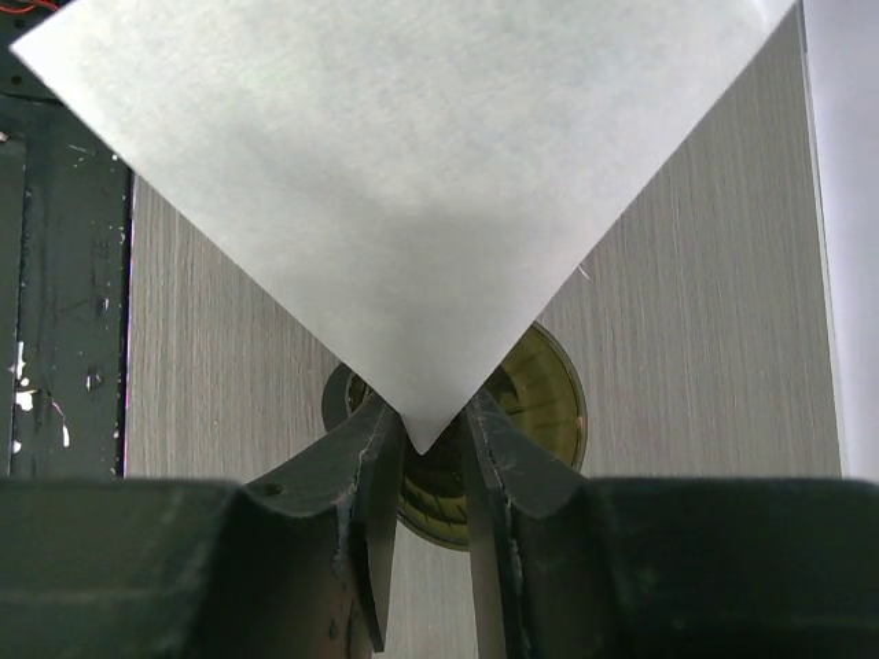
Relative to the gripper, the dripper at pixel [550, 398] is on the right.
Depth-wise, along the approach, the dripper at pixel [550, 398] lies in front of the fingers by 6 centimeters.
